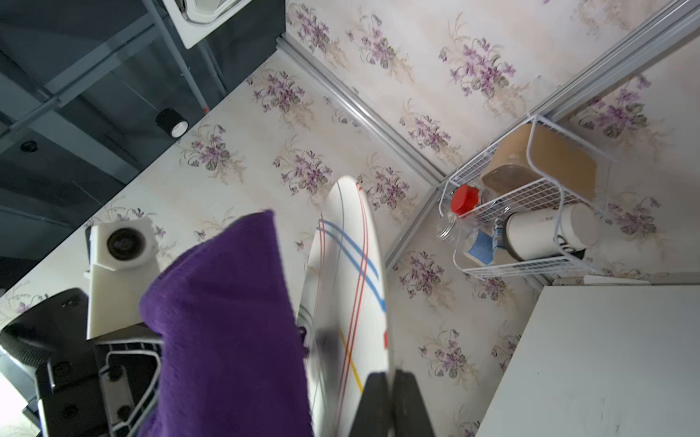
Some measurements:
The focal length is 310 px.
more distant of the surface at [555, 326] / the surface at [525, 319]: the surface at [525, 319]
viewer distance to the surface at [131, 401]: 21.2 centimeters
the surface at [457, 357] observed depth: 79.0 centimeters
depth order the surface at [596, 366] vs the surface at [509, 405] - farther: the surface at [509, 405]
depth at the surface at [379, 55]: 66.7 centimeters
